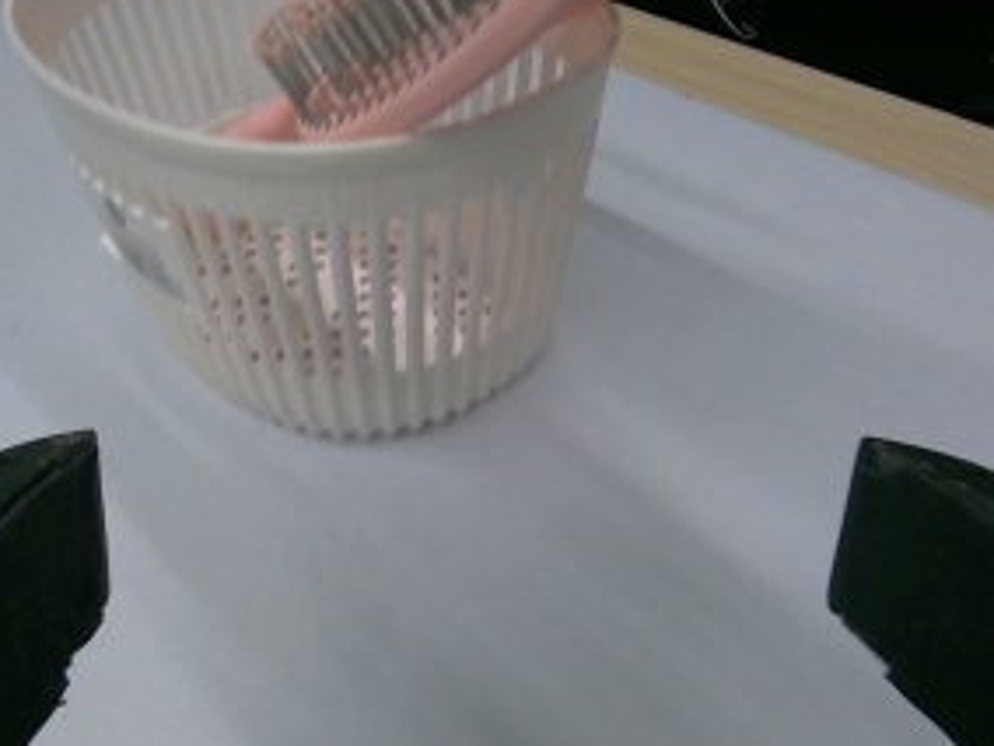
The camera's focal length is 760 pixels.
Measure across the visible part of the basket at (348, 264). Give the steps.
Real span ≈ 12.3 cm
Opposite edges: (86, 186), (570, 231)
Span in the image = √((570 - 86)² + (231 - 186)²) = 486 px
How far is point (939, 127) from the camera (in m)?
0.34
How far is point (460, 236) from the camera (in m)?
0.17
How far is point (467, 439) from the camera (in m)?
0.22
